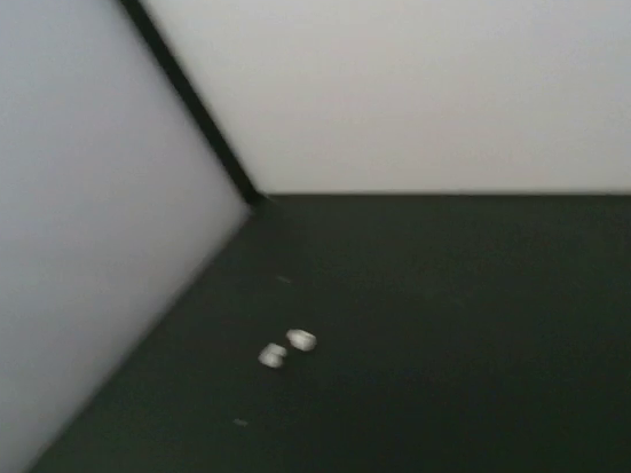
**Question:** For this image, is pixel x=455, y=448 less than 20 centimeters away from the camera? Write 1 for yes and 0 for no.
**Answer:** 0

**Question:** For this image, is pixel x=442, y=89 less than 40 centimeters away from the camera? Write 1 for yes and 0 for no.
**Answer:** 0

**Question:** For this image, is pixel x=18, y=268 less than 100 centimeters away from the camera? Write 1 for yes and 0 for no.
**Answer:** 1

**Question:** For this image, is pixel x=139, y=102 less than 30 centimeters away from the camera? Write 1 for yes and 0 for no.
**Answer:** 0

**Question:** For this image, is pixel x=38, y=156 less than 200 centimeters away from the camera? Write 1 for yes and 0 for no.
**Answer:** 1

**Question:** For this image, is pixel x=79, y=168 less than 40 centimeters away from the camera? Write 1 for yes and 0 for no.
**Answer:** 0

